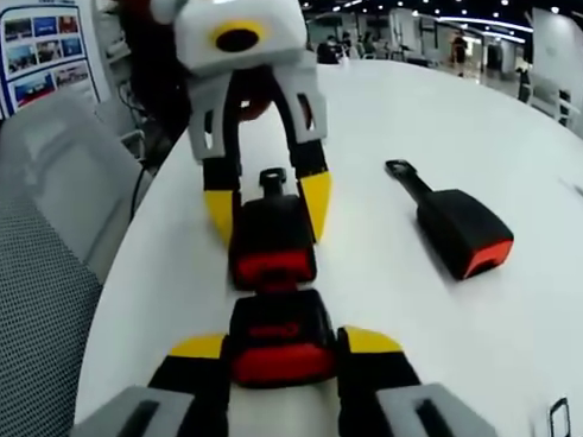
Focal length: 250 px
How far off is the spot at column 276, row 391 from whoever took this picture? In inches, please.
4.1
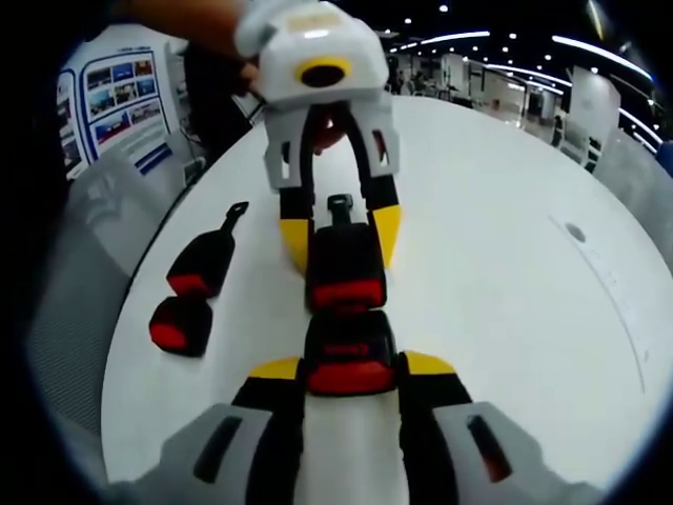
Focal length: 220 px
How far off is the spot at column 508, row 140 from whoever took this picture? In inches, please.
18.5
